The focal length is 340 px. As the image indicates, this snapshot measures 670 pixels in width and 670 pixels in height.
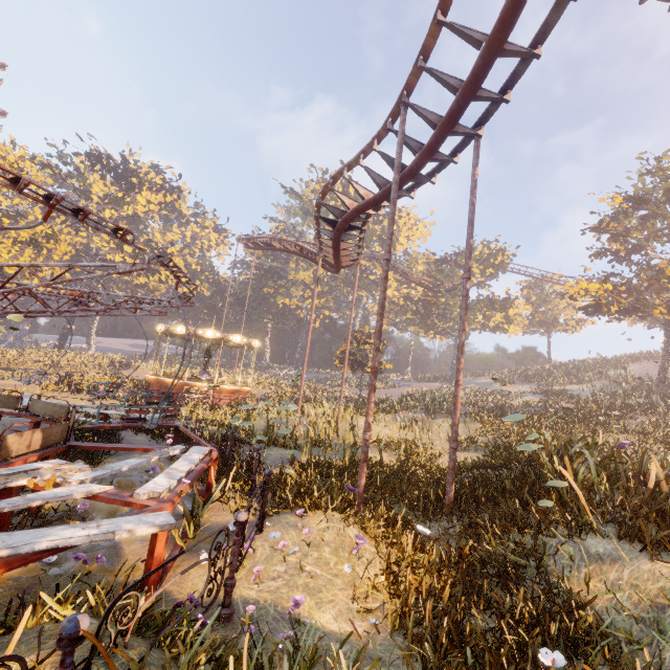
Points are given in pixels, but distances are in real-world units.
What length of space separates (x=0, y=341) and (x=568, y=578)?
3582 inches

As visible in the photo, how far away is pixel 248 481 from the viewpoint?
8.43 metres

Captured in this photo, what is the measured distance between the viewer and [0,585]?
13.4 ft

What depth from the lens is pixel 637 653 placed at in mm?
3525

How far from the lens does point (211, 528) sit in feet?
20.7

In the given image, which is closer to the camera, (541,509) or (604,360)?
(541,509)

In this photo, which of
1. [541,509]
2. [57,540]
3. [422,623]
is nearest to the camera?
[57,540]

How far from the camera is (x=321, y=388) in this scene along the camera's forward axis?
132ft

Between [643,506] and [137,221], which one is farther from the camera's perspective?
[137,221]

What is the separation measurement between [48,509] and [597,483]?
9425mm

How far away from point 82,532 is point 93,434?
856cm

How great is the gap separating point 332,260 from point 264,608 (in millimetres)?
15113

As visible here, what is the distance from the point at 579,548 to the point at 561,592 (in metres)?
0.68

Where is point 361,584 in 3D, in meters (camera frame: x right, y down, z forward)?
(0.39, 3.66, 4.91)

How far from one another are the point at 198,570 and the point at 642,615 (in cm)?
572

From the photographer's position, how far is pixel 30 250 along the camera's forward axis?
32.3 m

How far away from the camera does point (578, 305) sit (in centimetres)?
4956

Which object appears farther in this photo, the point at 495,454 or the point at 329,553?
the point at 495,454

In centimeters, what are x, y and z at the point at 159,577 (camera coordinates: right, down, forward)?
(-214, 296, 409)

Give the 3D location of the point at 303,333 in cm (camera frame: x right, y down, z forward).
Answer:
(-660, -32, 6925)

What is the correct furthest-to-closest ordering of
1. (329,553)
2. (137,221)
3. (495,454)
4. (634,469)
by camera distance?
(137,221), (495,454), (634,469), (329,553)

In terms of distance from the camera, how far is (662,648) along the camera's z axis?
365 centimetres

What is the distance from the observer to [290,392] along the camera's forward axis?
104 feet
